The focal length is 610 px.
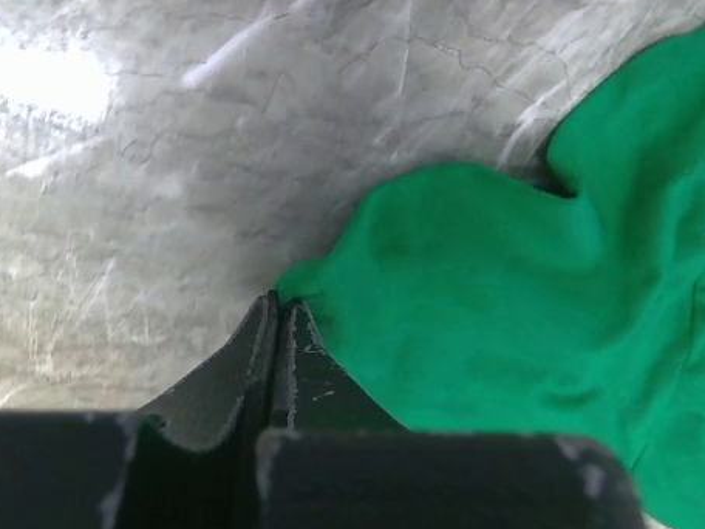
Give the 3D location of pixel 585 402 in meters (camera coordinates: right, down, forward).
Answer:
(0.074, 0.044, 0.201)

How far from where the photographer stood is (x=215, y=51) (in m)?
0.130

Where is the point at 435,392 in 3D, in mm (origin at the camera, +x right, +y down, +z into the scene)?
(25, 39, 189)

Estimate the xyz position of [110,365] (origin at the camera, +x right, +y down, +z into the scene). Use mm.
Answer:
(-70, 29, 172)

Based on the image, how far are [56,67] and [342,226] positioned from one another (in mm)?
79

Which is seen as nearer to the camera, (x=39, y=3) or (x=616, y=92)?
(x=39, y=3)

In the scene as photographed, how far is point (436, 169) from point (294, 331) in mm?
63

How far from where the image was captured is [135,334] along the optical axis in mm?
168

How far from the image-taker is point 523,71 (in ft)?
0.489

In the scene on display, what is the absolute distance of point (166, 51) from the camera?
0.417ft

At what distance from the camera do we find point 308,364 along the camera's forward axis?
0.329 feet

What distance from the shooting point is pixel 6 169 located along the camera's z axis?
0.437 feet

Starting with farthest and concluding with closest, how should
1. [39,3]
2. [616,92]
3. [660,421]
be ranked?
1. [660,421]
2. [616,92]
3. [39,3]

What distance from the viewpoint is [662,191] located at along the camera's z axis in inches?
6.43

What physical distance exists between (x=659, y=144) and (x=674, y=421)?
110 millimetres

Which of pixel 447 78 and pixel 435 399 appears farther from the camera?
pixel 435 399

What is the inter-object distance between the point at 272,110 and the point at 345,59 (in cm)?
2.0

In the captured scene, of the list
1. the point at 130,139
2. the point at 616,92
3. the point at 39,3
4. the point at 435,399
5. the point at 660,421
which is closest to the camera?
the point at 39,3

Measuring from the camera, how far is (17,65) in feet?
0.399

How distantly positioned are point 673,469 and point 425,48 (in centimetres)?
18.5

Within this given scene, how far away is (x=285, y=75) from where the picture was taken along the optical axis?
13.6cm

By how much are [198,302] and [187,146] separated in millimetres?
47

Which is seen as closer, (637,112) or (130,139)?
(130,139)
